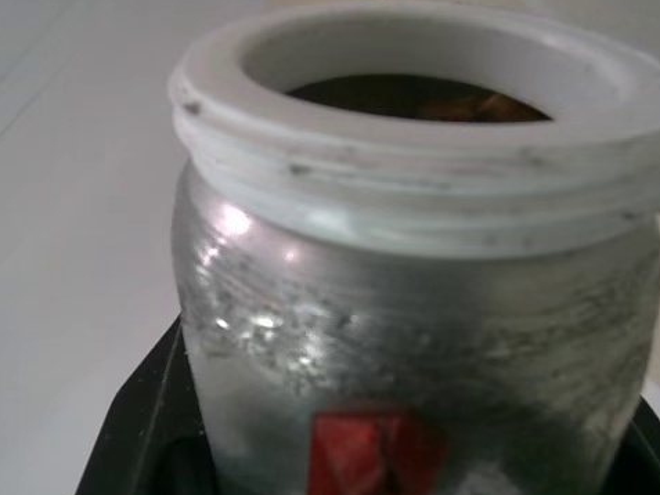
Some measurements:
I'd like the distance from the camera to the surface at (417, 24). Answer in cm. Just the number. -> 6.6
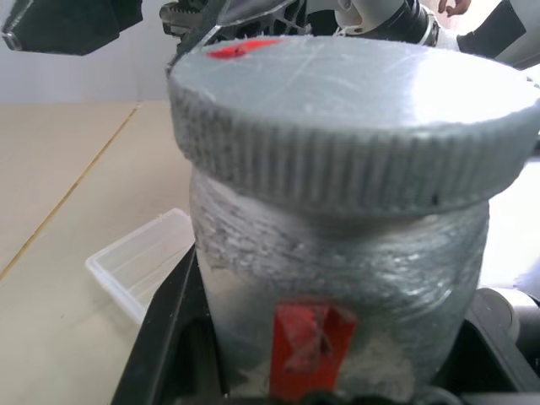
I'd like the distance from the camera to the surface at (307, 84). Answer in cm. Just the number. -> 5.7
